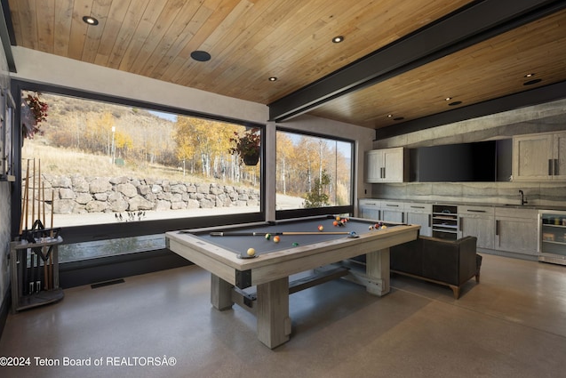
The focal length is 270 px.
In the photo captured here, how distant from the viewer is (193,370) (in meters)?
1.85

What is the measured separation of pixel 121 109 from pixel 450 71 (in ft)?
14.8

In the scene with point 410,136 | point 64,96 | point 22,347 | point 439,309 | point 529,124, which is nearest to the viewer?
point 22,347

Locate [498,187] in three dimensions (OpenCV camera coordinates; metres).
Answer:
(4.15, -0.04, 5.26)

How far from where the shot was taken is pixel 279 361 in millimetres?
1950

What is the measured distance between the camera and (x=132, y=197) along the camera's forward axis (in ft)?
12.6

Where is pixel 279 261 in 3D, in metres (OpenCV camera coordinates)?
(-0.03, 0.51, 1.94)

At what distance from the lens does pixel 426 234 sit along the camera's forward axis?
18.7 feet

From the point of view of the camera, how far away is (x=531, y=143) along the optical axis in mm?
4562

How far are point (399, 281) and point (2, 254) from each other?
14.0ft

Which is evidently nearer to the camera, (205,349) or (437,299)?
(205,349)

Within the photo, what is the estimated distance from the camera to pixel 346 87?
347 cm

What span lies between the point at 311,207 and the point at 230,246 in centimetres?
374

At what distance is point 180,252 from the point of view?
2438mm

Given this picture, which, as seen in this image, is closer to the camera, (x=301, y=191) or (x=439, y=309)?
(x=439, y=309)

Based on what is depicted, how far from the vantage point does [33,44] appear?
289 cm

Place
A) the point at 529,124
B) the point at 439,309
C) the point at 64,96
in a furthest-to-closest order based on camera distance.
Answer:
1. the point at 529,124
2. the point at 64,96
3. the point at 439,309

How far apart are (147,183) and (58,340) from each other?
87.1 inches

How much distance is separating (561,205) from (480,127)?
73.3 inches

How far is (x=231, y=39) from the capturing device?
9.08ft

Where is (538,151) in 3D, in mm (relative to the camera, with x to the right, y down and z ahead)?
(4201, -616, 4495)

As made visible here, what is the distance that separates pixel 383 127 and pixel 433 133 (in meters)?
1.23

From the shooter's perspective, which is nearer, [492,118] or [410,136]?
[492,118]
